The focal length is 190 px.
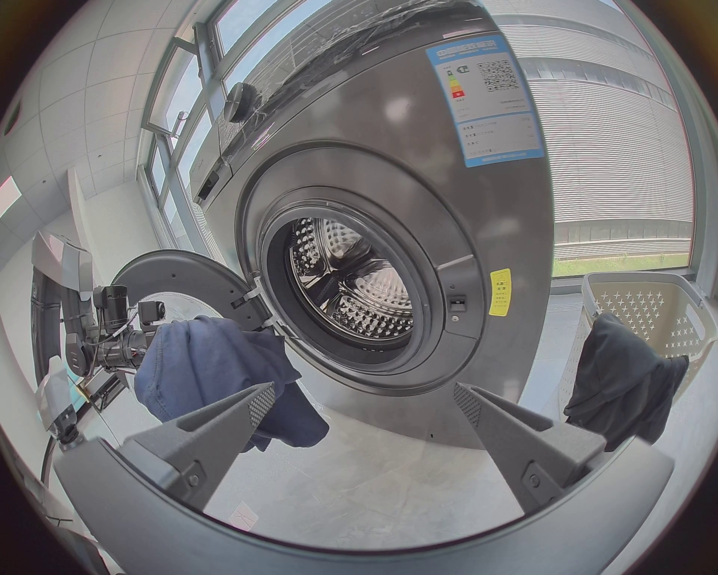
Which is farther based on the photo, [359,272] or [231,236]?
[359,272]

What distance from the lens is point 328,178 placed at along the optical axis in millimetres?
203

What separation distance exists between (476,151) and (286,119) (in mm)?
200

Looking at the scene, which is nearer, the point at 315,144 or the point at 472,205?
the point at 472,205

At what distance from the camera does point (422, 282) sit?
0.701 feet

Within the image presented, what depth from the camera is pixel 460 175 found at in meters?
0.14

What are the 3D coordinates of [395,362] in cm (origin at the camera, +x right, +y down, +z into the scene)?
(6.1, 12.6, 30.9)

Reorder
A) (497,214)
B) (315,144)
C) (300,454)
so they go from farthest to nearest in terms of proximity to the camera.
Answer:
(300,454) → (315,144) → (497,214)

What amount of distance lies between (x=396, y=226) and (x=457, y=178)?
78 mm

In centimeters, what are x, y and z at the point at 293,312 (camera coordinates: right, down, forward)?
(-14.5, 5.6, 41.7)

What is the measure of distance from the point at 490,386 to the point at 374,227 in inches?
10.87

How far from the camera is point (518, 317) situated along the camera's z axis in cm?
16.8

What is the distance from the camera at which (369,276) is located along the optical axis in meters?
0.62

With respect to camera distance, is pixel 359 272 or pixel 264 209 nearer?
pixel 264 209

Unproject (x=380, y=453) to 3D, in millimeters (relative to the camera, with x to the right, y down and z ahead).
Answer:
(62, 468, 442)

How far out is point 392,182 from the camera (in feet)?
0.57

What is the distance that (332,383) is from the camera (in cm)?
47.0

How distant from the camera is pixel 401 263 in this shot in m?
0.21

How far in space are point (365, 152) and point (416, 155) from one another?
5.1cm

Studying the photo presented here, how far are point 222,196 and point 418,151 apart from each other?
344 millimetres

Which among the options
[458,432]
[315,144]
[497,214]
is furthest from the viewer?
[458,432]

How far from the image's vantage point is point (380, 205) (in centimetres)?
19.4
